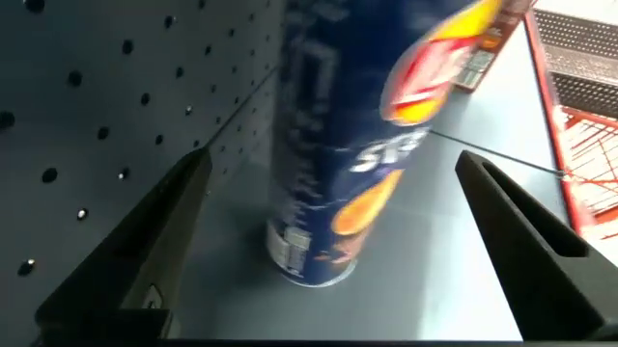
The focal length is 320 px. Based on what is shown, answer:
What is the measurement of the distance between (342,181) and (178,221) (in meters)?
0.066

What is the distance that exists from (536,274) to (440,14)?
0.238 feet

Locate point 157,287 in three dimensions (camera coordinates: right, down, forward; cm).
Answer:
(-3.8, 2.8, 8.0)

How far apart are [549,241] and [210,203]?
19.6cm

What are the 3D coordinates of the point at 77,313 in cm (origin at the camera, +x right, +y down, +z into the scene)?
(-4.5, 2.6, 6.1)

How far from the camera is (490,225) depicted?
0.337 feet

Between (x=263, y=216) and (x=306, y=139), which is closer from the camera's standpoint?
(x=306, y=139)

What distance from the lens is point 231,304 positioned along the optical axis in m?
0.189

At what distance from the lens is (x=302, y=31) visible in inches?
3.82

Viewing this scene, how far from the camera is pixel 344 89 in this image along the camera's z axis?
102mm

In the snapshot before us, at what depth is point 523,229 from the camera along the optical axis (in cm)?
8.6

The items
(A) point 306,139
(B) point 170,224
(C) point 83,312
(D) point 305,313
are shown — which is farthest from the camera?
(D) point 305,313

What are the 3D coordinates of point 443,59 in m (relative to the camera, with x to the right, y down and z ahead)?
(0.042, -0.037, 0.098)

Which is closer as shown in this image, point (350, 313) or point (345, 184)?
point (345, 184)

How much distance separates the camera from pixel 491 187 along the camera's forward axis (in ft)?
0.336

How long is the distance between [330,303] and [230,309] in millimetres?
60

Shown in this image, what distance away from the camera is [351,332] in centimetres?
18.7

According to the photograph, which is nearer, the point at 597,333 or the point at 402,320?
the point at 597,333

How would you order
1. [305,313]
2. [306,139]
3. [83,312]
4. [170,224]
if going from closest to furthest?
[83,312] < [170,224] < [306,139] < [305,313]

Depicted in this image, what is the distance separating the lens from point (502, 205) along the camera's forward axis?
0.096m

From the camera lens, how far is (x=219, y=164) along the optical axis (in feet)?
0.727

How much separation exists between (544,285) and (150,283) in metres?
0.097

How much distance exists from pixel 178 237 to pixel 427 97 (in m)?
0.092
